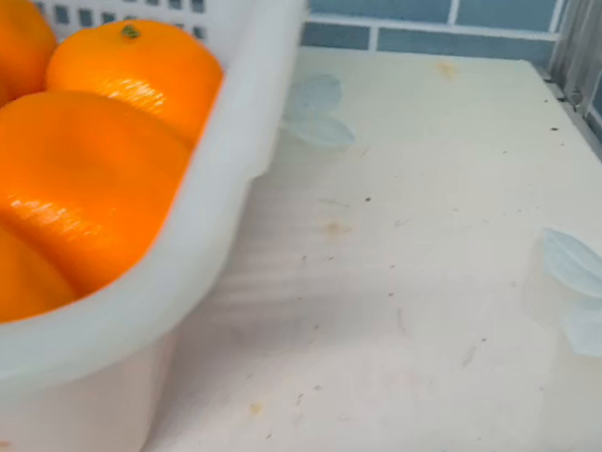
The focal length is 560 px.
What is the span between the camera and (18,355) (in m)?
0.105

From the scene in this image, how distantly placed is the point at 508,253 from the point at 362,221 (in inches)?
3.10

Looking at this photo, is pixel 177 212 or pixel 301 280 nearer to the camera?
pixel 177 212

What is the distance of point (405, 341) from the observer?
0.236 m

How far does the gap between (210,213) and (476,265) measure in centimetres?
18.1

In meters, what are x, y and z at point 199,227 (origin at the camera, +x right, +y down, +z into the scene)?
(-0.019, 0.001, 0.124)

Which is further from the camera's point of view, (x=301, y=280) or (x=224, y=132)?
(x=301, y=280)

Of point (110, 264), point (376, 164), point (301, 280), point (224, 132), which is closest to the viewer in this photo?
point (224, 132)

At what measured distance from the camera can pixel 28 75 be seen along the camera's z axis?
0.278 meters

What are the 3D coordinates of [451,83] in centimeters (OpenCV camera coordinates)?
(11.3, -9.8, 40.7)

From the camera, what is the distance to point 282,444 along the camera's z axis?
202mm

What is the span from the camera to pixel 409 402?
21.3cm

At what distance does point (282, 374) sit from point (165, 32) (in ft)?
0.513

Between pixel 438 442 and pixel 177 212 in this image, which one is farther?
pixel 438 442

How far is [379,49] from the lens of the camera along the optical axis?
46.7 cm

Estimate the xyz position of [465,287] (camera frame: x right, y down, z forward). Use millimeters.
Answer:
(81, 28, 261)

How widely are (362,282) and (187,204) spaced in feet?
0.478

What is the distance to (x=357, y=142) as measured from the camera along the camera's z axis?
34.6 centimetres

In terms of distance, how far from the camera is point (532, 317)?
246 millimetres

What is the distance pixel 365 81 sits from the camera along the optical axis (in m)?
0.400

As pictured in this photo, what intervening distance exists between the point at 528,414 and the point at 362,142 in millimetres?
190

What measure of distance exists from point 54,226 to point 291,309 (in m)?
0.094

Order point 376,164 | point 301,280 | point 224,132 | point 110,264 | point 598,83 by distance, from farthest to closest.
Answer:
1. point 598,83
2. point 376,164
3. point 301,280
4. point 110,264
5. point 224,132
